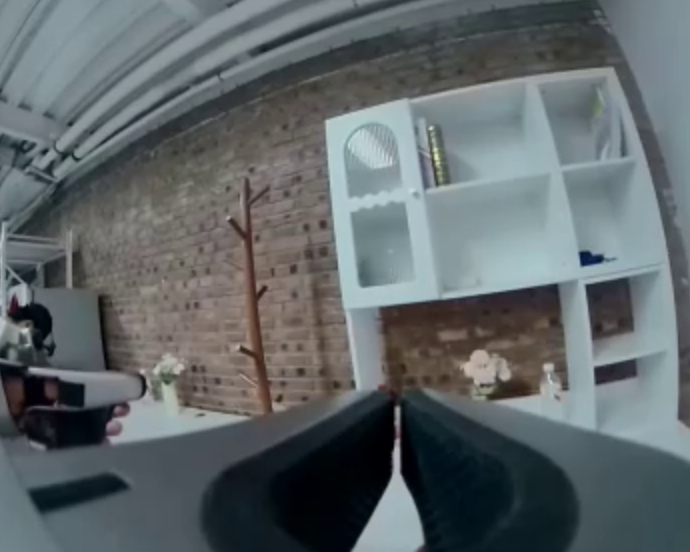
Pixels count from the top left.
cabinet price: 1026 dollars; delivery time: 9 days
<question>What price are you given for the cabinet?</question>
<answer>The cabinet's price is given as 1026 dollars.</answer>
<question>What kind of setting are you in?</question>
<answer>You are in an indoor room with a brick wall and exposed pipes along the ceiling.</answer>
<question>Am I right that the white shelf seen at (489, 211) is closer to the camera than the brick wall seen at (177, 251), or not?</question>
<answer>yes</answer>
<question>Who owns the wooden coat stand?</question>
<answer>I can't tell from the photo.</answer>
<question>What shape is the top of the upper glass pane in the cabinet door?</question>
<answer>The top of the upper glass pane is a rounded arch.</answer>
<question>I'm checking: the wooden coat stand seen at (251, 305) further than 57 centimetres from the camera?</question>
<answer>yes</answer>
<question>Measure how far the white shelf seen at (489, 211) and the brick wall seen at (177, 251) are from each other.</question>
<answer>169.3 centimetres</answer>
